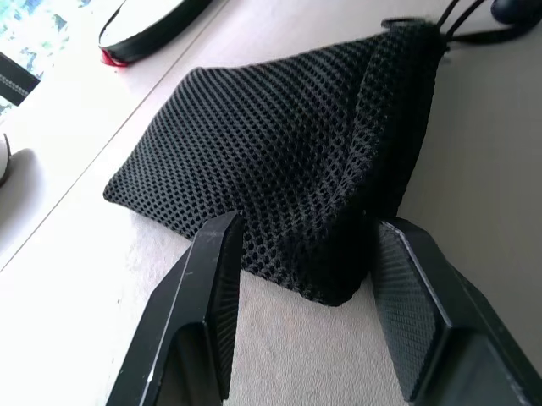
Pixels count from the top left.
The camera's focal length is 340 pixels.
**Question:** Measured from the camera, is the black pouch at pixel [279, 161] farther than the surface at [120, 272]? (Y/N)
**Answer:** N

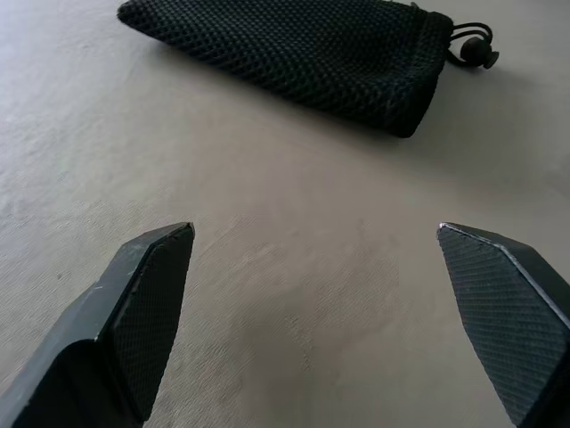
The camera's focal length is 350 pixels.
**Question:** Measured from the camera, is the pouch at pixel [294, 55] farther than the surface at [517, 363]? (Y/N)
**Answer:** Y

